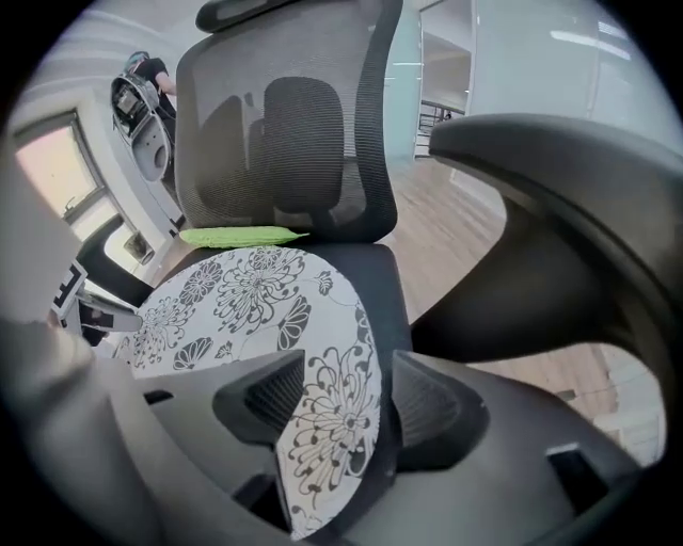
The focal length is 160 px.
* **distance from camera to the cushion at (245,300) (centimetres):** 20.2
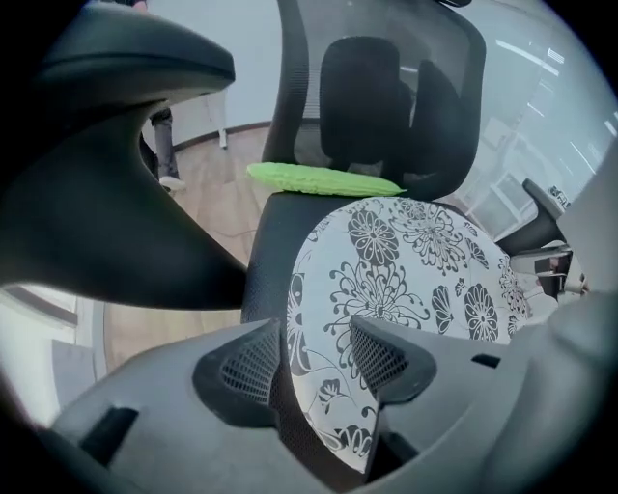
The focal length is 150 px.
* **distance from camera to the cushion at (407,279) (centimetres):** 15.9
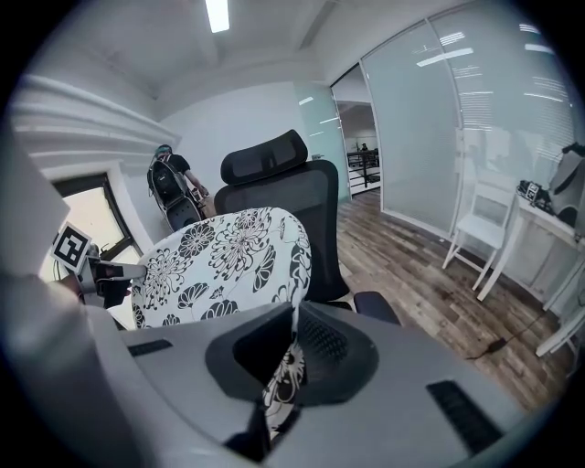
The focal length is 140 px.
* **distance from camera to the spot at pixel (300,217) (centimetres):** 49.2
